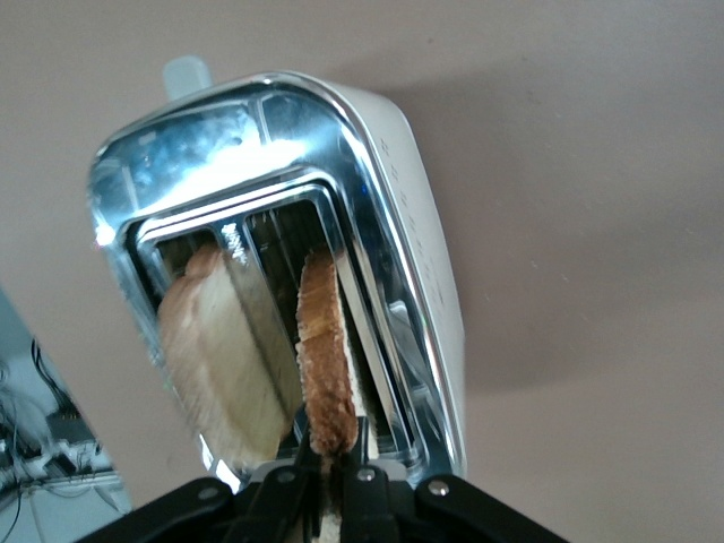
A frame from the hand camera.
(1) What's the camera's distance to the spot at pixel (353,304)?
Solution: approximately 203 millimetres
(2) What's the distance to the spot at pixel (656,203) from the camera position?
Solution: approximately 328 millimetres
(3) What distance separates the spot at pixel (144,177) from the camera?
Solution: approximately 198 millimetres
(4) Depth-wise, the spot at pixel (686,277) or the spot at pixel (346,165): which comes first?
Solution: the spot at pixel (346,165)
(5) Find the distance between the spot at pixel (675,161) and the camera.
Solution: approximately 316 millimetres
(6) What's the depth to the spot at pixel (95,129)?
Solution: approximately 393 millimetres
